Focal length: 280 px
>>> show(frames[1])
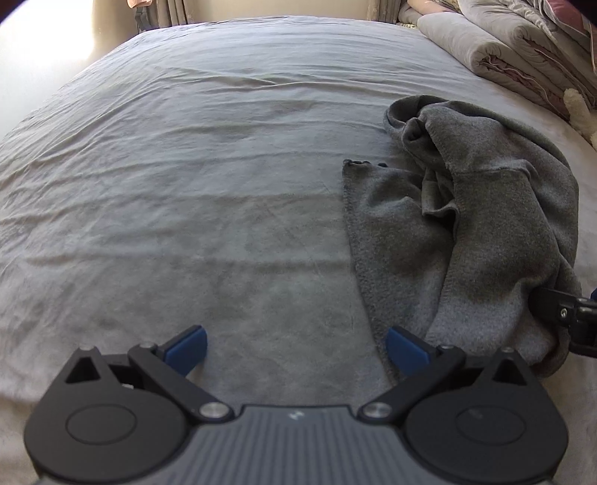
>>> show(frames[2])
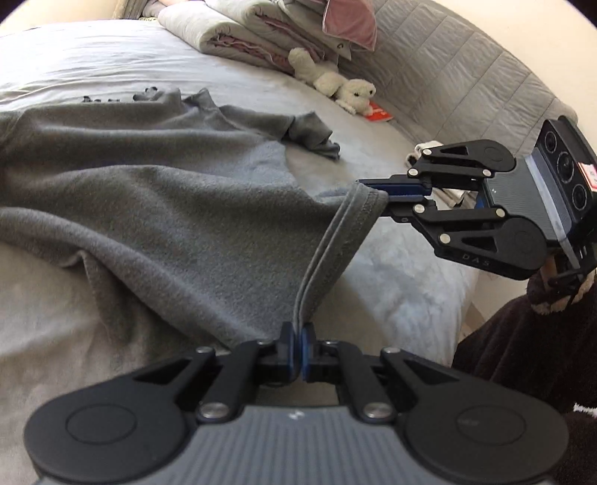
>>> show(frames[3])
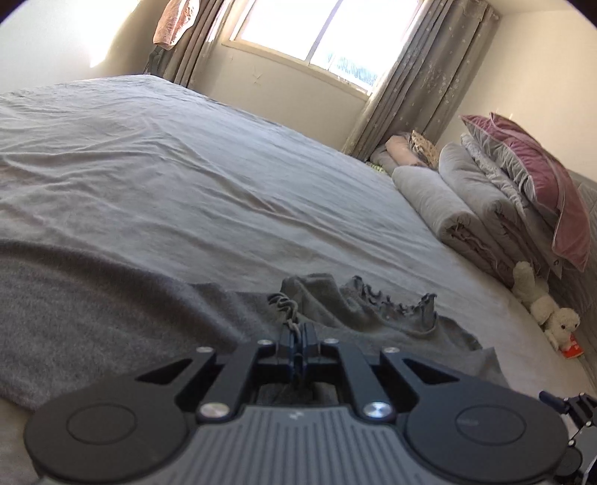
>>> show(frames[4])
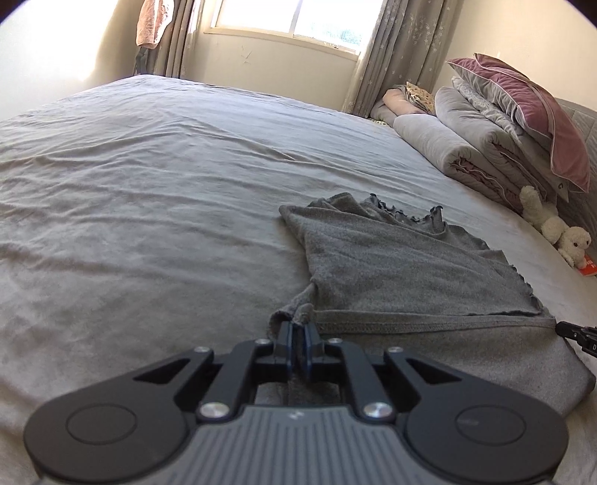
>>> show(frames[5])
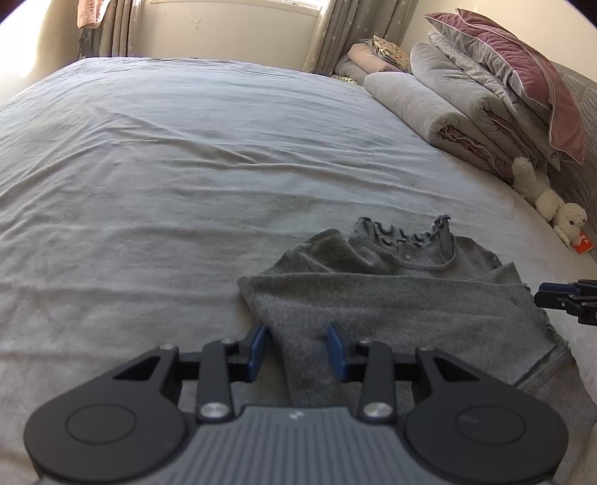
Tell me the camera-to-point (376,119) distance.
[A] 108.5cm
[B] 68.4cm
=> [B] 68.4cm
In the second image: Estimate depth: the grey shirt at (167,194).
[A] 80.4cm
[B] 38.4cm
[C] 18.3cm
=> [C] 18.3cm
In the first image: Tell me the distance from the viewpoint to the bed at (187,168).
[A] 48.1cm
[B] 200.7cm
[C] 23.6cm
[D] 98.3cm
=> [C] 23.6cm
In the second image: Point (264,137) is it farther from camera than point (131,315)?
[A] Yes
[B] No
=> [A] Yes
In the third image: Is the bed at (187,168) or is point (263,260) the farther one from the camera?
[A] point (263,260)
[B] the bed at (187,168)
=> [B] the bed at (187,168)
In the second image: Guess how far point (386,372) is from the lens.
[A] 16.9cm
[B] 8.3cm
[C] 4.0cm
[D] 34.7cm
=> [B] 8.3cm
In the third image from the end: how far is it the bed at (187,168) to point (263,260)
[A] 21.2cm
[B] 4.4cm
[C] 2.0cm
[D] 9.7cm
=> [A] 21.2cm
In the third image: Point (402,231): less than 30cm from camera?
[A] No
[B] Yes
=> [A] No
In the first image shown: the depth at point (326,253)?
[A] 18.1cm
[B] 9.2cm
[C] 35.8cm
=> [A] 18.1cm
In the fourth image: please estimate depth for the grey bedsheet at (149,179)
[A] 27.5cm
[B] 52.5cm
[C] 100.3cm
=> [A] 27.5cm
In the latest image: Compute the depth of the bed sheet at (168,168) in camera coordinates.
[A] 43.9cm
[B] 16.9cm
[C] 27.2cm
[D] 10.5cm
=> [C] 27.2cm
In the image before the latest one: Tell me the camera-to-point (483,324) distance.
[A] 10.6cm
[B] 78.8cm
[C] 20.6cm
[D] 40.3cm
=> [C] 20.6cm
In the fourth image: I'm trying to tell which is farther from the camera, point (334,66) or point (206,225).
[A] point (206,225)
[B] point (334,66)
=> [B] point (334,66)
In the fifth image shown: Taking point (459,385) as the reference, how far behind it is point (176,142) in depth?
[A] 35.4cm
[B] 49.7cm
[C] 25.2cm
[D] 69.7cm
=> [C] 25.2cm
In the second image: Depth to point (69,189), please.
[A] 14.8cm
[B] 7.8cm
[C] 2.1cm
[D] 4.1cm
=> [A] 14.8cm
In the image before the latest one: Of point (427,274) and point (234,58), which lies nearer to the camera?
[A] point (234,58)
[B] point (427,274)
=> [B] point (427,274)
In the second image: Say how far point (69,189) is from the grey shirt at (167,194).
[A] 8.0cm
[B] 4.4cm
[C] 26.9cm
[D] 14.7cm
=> [A] 8.0cm
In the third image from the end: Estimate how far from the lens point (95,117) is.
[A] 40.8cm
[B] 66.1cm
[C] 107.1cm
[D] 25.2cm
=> [A] 40.8cm
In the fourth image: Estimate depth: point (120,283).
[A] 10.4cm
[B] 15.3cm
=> [B] 15.3cm
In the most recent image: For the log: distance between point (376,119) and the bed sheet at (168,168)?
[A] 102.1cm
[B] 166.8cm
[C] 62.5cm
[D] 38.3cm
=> [C] 62.5cm
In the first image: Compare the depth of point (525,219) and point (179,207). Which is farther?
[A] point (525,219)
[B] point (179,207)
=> [B] point (179,207)
